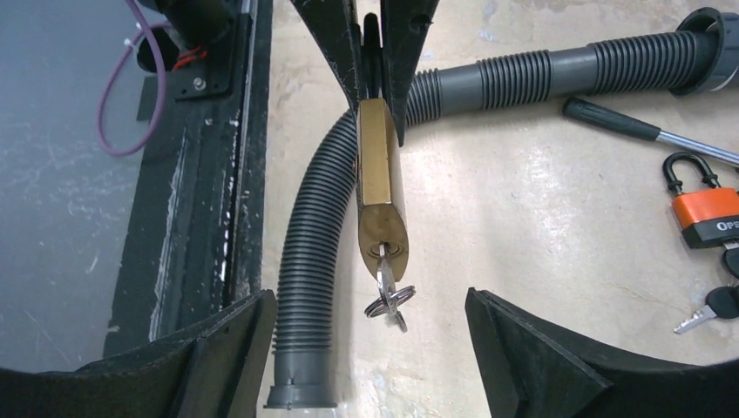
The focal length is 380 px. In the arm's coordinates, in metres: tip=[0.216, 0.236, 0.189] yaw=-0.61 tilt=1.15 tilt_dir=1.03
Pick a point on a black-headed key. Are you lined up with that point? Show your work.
Black-headed key: at (722, 298)
Spot straight below the gripper: (404, 344)
Gap right in the image ≈ 0.238 m
Gap up in the image ≈ 0.027 m
Image right, in the arm's axes = (cos(yaw), sin(yaw)) = (cos(-0.61), sin(-0.61)) = (0.820, -0.573)
Image up, in the arm's axes = (-sin(yaw), cos(yaw)) = (0.573, 0.820)
Move = gap right × image right + gap up × image up = 0.238 × (0.820, -0.573) + 0.027 × (0.573, 0.820) = (0.211, -0.114) m
Goal = tip + move = (0.216, 0.236) + (0.211, -0.114) = (0.427, 0.122) m
Length of the move = √(0.211² + (-0.114)²) = 0.240 m
Lined up (within 0.02 m)? 0.240 ≥ 0.02, so no
